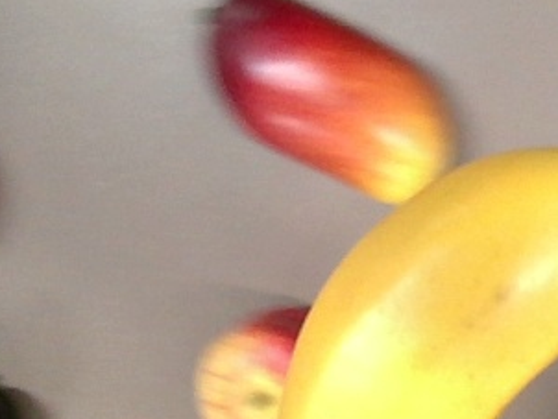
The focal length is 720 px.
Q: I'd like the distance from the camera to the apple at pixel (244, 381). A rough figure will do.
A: Maybe 316 millimeters.
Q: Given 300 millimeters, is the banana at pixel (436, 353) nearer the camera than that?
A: yep
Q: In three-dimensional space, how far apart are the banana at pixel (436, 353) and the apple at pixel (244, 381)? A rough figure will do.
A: Somewhere around 214 millimeters.
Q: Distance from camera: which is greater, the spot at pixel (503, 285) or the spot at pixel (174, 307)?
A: The spot at pixel (174, 307), it's more distant.
